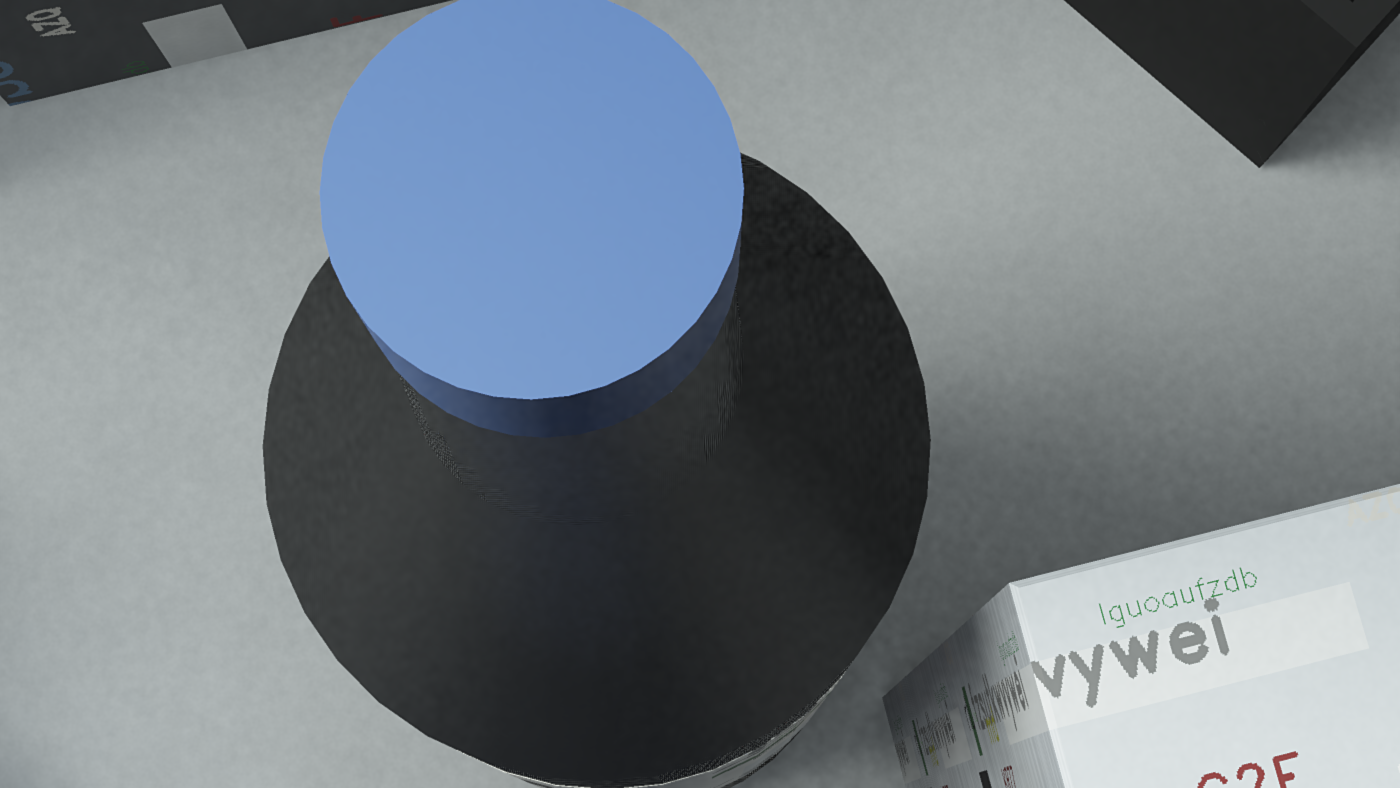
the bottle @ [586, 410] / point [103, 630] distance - 31.1 centimetres.
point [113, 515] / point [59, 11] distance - 9.3 centimetres.
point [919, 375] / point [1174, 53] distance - 20.2 centimetres.
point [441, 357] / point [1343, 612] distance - 13.0 centimetres.
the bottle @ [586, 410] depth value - 19.1 centimetres.
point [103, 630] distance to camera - 48.2 centimetres.
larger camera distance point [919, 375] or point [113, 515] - Point [113, 515].
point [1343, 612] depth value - 27.8 centimetres.
